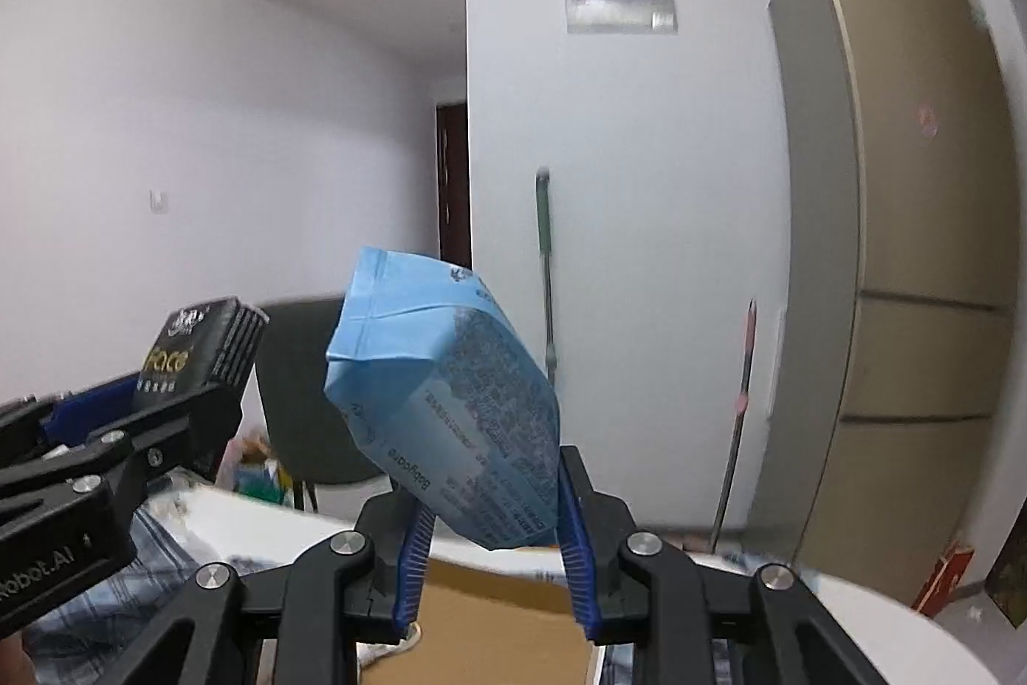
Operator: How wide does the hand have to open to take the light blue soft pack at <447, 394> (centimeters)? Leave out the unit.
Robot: 3.8
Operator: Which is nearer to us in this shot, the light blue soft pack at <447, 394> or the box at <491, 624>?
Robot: light blue soft pack
